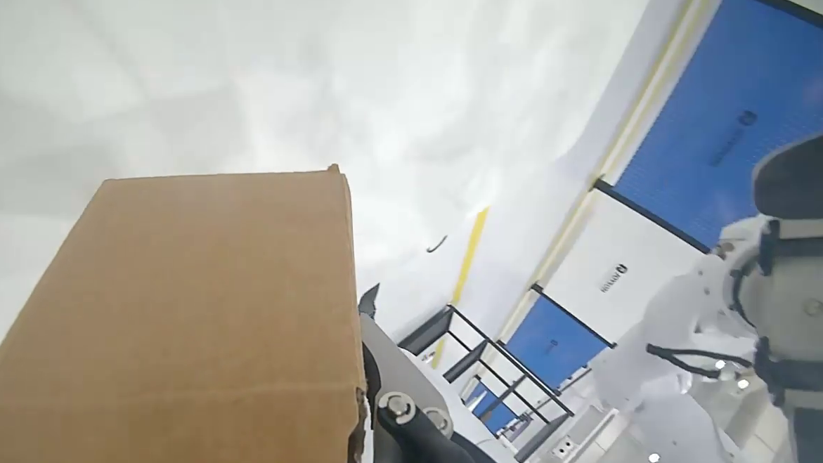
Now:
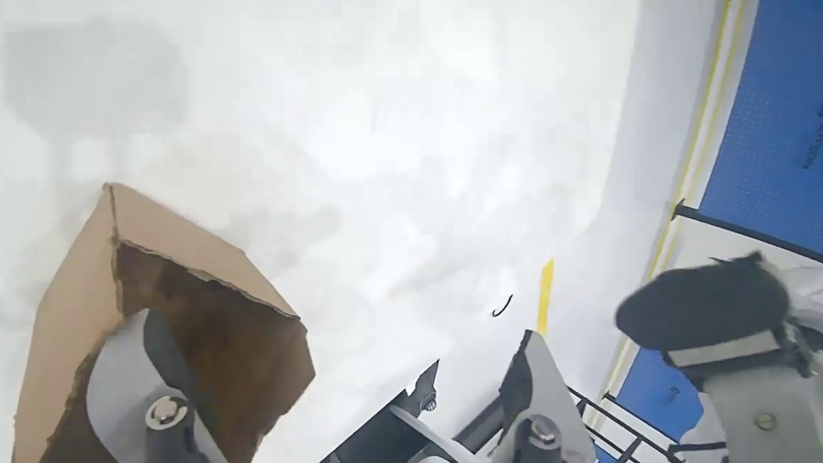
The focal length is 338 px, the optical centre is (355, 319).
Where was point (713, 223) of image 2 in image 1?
[622, 201]
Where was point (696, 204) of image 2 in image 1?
[613, 181]
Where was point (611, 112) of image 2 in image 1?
[622, 34]
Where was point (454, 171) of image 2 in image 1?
[502, 27]
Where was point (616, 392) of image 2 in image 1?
[506, 340]
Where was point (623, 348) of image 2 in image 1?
[518, 305]
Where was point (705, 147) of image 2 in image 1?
[634, 129]
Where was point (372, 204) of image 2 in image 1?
[427, 26]
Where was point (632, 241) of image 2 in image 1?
[553, 204]
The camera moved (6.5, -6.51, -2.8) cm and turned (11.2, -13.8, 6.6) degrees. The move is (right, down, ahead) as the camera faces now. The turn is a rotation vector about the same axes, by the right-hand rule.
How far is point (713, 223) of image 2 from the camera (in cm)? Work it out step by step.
Match in image 1: (622, 201)
Lens distortion: too large to triangulate
Estimated depth ≈ 236.0 cm
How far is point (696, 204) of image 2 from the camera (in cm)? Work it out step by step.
Match in image 1: (613, 181)
Lens distortion: too large to triangulate
Estimated depth ≈ 246.4 cm
